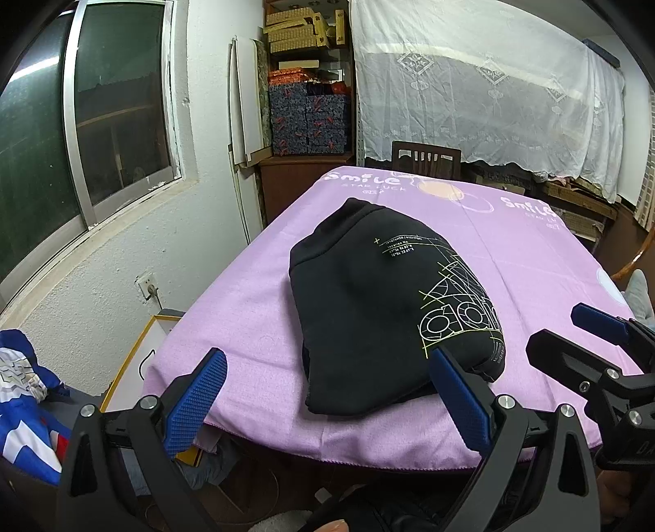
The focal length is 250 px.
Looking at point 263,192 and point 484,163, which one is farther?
point 263,192

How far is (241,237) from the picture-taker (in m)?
1.510

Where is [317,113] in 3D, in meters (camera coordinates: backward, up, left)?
(-1.292, 1.001, 0.066)

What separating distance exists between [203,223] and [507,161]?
5.455 ft

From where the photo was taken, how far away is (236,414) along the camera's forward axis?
0.633ft

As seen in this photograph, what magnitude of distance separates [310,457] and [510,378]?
22.0 cm

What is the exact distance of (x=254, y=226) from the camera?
5.362ft

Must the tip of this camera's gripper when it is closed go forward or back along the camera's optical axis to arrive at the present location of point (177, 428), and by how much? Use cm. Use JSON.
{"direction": "back", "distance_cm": 6.8}

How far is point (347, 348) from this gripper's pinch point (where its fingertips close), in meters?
0.076

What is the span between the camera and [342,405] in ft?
0.540

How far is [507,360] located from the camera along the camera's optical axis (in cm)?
22.8

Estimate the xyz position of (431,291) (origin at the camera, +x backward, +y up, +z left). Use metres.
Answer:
(-0.208, -0.011, -0.089)

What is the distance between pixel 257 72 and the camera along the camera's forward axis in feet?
3.602

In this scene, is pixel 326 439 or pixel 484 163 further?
pixel 484 163

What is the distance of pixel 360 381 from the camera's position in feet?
0.578

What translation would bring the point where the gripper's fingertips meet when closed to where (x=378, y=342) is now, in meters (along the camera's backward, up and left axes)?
(-0.069, -0.017, -0.040)

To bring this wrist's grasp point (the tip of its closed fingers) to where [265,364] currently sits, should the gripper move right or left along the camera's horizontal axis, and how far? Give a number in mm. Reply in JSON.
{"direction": "left", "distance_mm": 63}

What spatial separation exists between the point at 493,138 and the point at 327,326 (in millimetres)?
1387

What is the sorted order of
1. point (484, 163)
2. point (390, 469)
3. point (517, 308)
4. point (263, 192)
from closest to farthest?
point (390, 469), point (517, 308), point (484, 163), point (263, 192)

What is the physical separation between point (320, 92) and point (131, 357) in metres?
1.649

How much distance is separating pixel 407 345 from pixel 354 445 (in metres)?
0.095

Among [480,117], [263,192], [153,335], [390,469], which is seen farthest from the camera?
[263,192]

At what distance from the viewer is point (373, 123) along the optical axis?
1.119m

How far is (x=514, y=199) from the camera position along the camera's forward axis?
26.58 inches

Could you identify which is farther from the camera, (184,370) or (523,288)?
(523,288)

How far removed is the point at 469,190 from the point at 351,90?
3.305ft

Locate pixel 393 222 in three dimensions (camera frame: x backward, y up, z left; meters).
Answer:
(-0.277, 0.065, -0.074)
